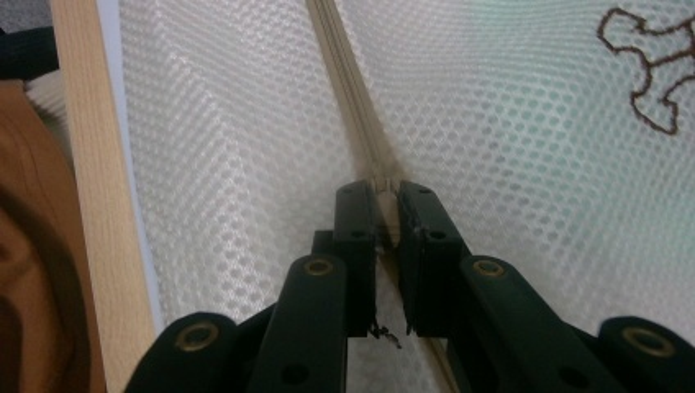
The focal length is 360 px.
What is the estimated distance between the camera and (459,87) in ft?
0.420

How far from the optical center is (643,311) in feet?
0.343

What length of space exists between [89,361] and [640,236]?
0.769 feet

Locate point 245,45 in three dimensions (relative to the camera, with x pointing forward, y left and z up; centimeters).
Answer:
(13.6, 3.9, 5.8)

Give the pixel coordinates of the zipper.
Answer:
(345, 74)

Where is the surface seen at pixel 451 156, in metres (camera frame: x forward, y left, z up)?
(0.123, -0.036, 0.014)

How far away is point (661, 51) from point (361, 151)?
10.4cm

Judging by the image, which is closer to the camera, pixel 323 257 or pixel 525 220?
pixel 323 257

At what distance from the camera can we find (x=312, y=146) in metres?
0.114

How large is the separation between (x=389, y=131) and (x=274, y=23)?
6.8 centimetres

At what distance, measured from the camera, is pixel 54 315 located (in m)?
0.162

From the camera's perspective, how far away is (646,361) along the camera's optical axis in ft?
0.168

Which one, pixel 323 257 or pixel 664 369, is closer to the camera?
pixel 664 369

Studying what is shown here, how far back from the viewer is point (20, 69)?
23.9cm

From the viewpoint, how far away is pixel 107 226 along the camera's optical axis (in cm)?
13.3

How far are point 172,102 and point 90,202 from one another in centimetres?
5.3

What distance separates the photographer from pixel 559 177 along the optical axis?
0.118 meters

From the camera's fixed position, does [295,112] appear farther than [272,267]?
Yes
